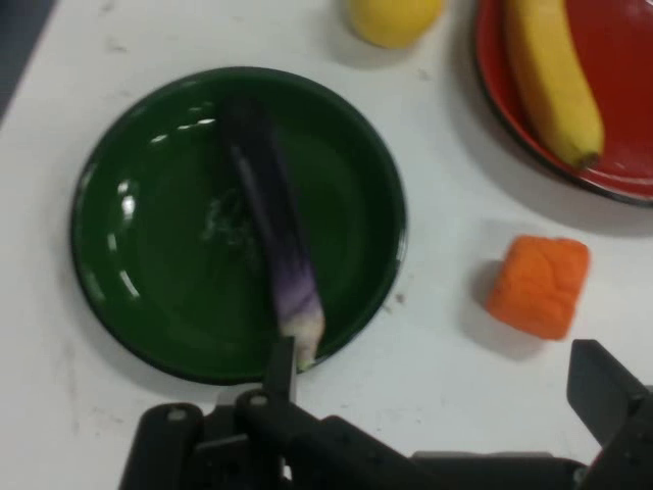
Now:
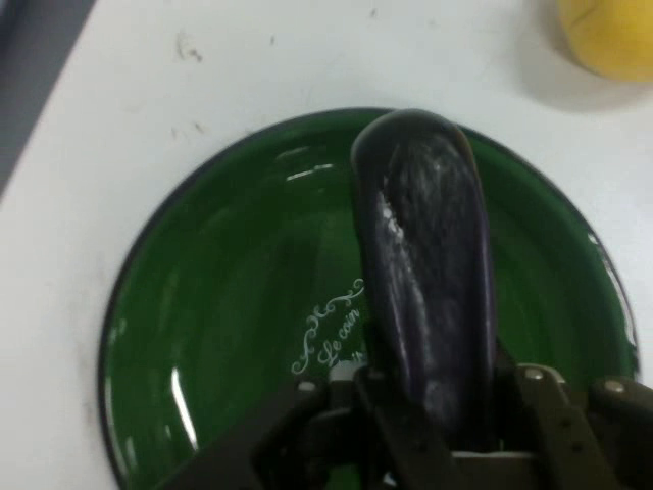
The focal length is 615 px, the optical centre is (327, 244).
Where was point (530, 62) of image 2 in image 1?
[336, 42]
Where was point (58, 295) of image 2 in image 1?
[34, 206]
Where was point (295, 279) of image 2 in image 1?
[196, 180]
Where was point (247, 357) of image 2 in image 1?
[168, 230]
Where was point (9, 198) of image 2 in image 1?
out of view
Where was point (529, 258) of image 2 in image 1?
[339, 152]
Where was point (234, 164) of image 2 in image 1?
[150, 106]
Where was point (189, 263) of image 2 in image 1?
[124, 172]
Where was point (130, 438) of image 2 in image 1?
[92, 274]
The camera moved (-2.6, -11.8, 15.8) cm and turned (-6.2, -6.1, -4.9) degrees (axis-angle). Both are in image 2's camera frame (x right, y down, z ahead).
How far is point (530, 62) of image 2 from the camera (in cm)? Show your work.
Match in image 1: (336, 42)
Lens distortion: small
Corrected for the turn = (336, 42) rotated by (6.2, 6.1, 4.9) degrees = (425, -32)
Shift in x = 425 - 530 = -105 px
Pixels from centre = 425 - 327 = 98 px
Depth = (focal length * move right - pixels from centre * move ahead) / shift = (615 * (-2.6) - 98 * 15.8) / (-105) = (-1599 - 1548.4) / (-105) = -3147.4 / (-105) = 30.0 cm
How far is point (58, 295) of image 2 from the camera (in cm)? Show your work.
Match in image 1: (34, 206)
Lens distortion: small
Corrected for the turn = (34, 206) rotated by (6.2, 6.1, 4.9) degrees = (114, 120)
Shift in y = 120 - 295 = -175 px
Pixels from centre = 120 - 244 = -124 px
Depth = (focal length * move down - pixels from centre * move ahead) / shift = (615 * (-11.8) - (-124) * 15.8) / (-175) = (-7257 - (-1959.2)) / (-175) = -5297.8 / (-175) = 30.3 cm
